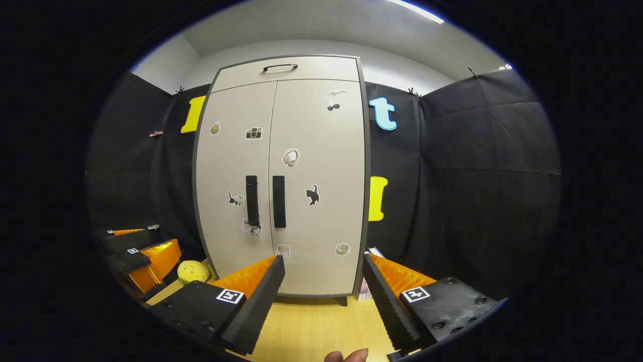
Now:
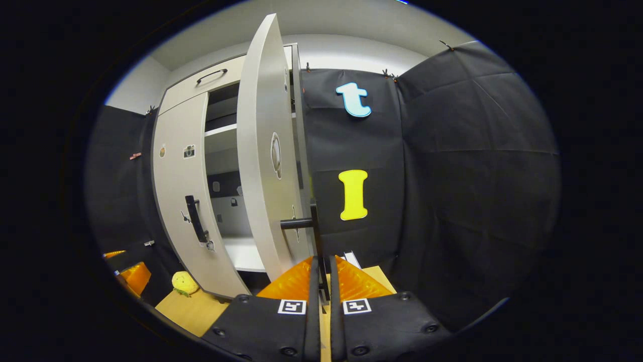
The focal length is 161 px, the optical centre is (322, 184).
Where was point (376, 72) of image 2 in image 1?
[402, 90]
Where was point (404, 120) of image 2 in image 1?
[422, 138]
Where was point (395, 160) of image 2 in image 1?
[412, 171]
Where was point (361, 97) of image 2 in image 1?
[390, 112]
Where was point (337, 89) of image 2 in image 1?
[370, 102]
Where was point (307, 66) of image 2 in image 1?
hidden
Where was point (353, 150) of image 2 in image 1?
[379, 159]
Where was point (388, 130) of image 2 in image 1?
[409, 145]
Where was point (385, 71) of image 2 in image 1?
[410, 90]
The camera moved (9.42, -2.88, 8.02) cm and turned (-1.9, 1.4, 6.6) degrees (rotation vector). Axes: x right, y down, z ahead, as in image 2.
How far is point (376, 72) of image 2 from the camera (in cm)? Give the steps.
Match in image 1: (402, 90)
Lens distortion: too large to triangulate
Estimated depth ≈ 56.1 cm
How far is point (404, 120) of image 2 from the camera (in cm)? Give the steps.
Match in image 1: (422, 138)
Lens distortion: too large to triangulate
Estimated depth ≈ 55.6 cm
